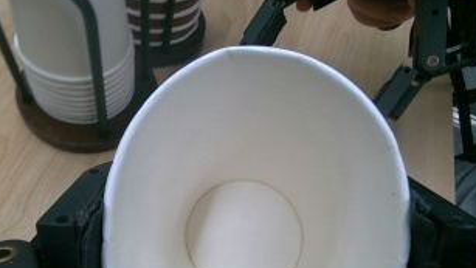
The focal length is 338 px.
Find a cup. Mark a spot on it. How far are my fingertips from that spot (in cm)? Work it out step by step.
Where the fingertips would meet: pixel (235, 184), depth ≈ 11.2 cm
Cup: pixel (248, 223), depth ≈ 12.7 cm
Forward = object depth - fingertip depth = 12.7 - 11.2 = 1.5 cm
Right of the fingertips ≈ 0.7 cm
Down from the fingertips ≈ 1.5 cm
Straight-line distance = √(forward² + right² + down²) = √(1.5² + 0.7² + 1.5²) = 2.2 cm
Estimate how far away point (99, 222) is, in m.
0.07
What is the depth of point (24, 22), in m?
0.19
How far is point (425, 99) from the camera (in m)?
0.34
